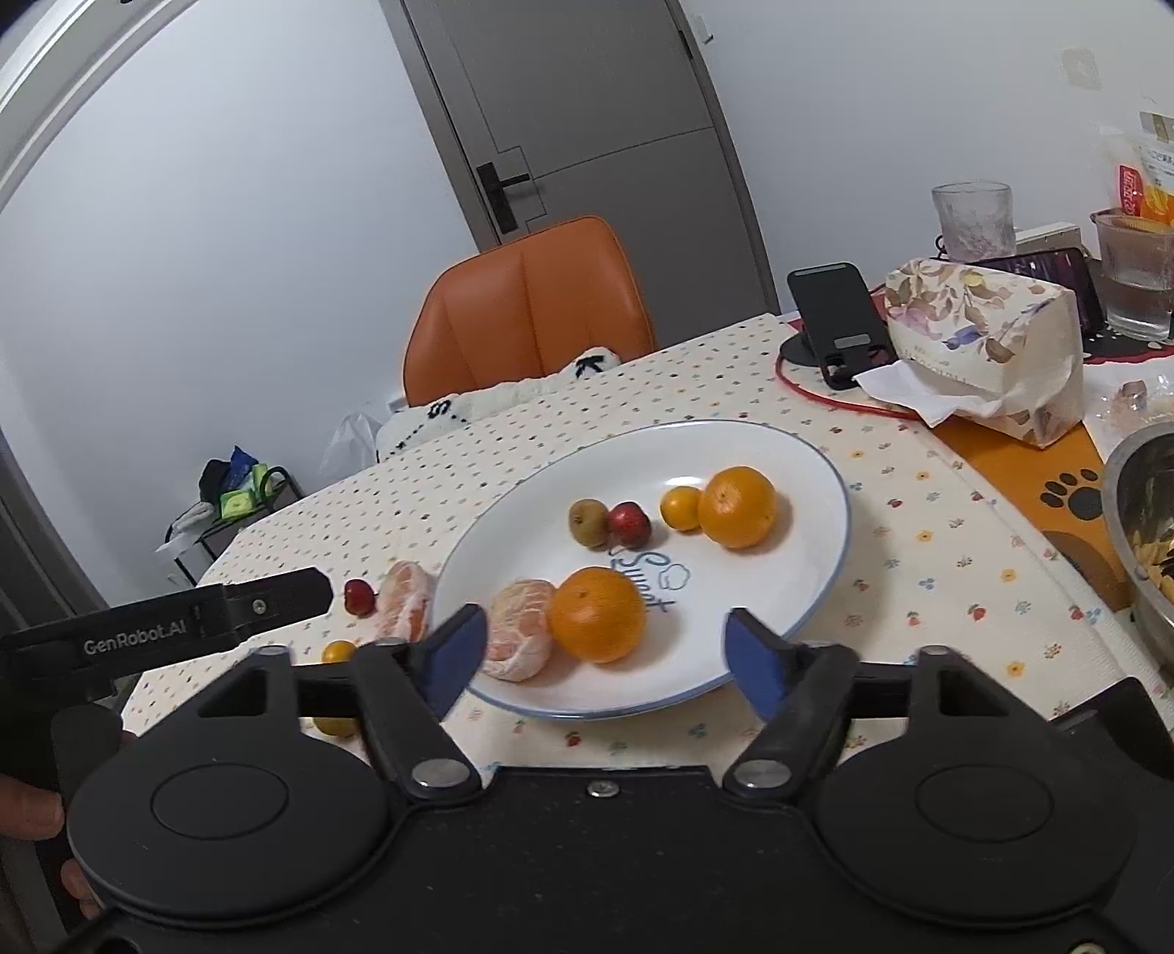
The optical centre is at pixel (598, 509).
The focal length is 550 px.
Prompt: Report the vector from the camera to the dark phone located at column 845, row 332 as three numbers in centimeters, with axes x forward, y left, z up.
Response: [38.9, -19.0, 11.9]

